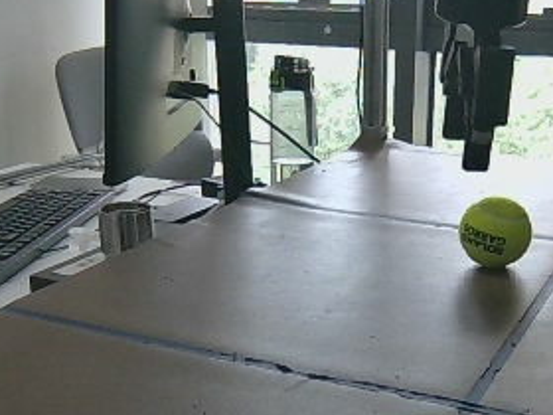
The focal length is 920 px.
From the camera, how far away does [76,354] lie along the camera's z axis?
68.3cm

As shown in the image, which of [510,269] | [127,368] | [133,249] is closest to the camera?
[127,368]

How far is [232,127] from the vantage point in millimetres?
1278

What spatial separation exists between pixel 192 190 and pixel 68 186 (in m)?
0.20

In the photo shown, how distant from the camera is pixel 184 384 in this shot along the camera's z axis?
63.0cm

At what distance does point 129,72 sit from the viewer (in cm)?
105.7

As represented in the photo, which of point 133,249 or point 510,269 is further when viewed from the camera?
point 133,249

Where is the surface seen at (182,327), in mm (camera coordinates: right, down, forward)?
(-74, 95, 730)

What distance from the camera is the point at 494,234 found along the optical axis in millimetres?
824

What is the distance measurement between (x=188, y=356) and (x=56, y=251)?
617 millimetres

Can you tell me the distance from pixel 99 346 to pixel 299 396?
0.17 m

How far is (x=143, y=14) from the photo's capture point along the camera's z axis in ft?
3.59

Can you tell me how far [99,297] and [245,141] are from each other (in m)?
0.53

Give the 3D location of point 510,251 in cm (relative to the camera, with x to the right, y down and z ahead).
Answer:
(21.4, 4.0, 82.6)

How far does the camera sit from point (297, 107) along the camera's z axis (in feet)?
4.69

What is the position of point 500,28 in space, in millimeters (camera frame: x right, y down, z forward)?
(179, -142, 737)

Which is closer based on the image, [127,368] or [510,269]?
[127,368]

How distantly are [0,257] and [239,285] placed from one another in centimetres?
47.4

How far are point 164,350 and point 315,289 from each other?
0.565ft

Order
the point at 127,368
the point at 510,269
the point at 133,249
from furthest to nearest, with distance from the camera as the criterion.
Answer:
the point at 133,249 → the point at 510,269 → the point at 127,368

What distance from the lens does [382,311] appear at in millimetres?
754

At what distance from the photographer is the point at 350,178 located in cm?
121.5
